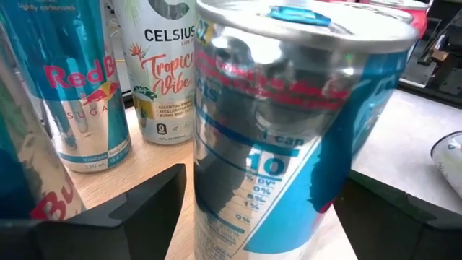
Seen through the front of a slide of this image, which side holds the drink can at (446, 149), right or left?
right
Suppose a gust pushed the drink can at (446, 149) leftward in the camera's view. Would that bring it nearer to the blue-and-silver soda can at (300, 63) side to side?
yes
